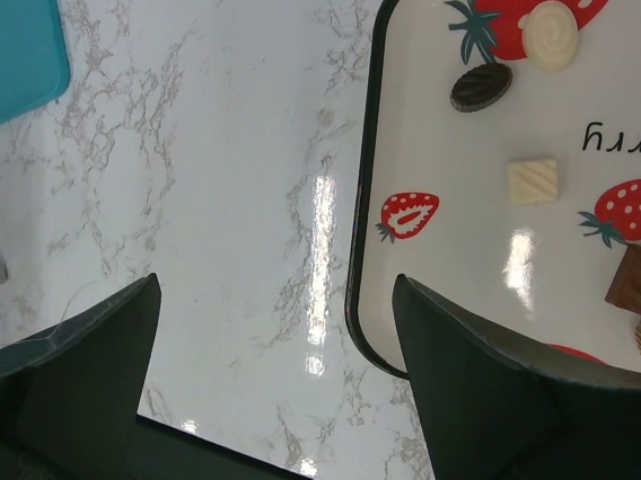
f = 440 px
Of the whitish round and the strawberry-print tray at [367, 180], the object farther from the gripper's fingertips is the whitish round.
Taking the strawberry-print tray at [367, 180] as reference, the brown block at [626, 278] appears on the right side in the photo.
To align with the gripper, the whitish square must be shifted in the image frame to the left.
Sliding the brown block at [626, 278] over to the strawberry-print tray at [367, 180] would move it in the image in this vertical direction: up.
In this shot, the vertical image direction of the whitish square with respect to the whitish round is down.
